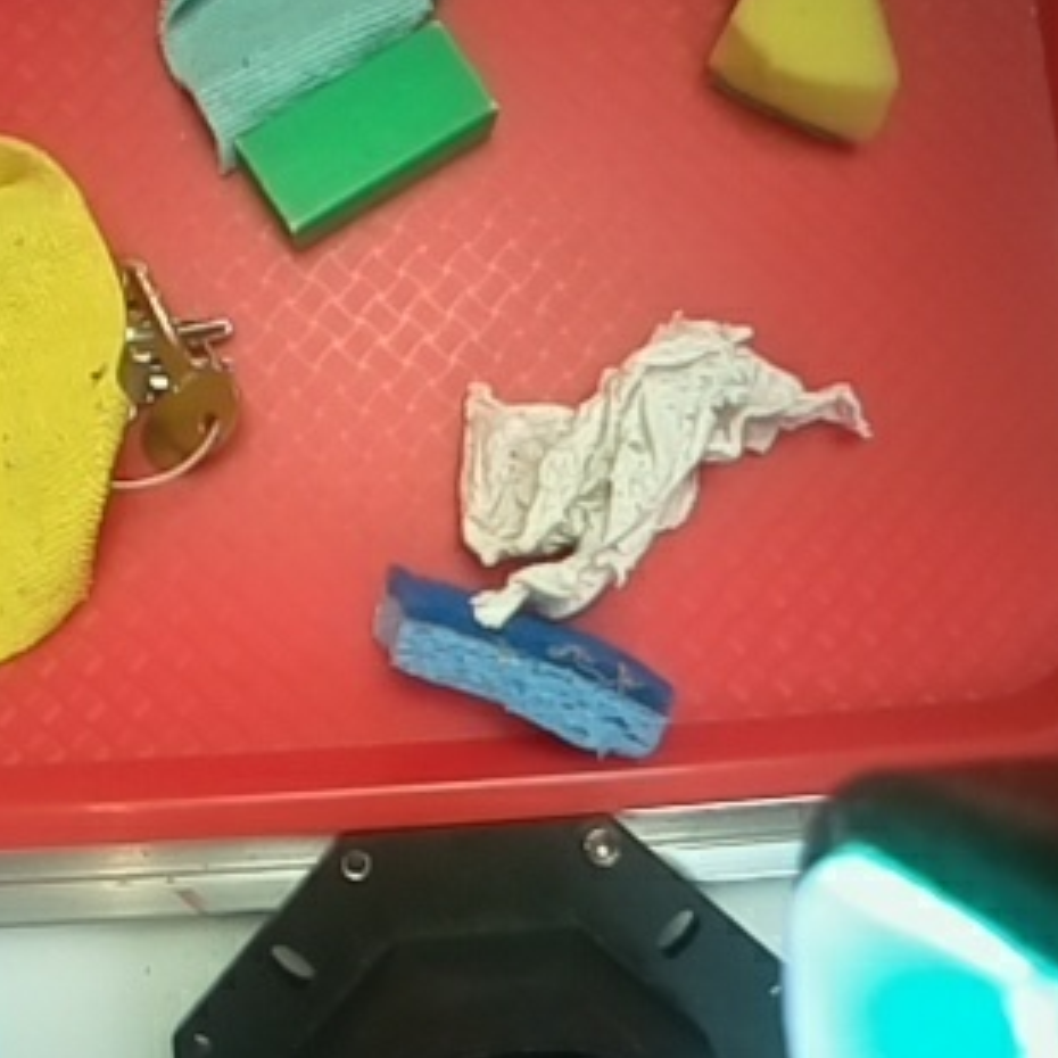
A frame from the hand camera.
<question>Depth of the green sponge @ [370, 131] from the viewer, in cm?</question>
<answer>29.9 cm</answer>
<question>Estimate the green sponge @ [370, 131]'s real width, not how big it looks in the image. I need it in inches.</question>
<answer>1.4 in</answer>
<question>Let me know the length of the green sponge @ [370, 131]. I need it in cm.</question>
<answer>6.6 cm</answer>
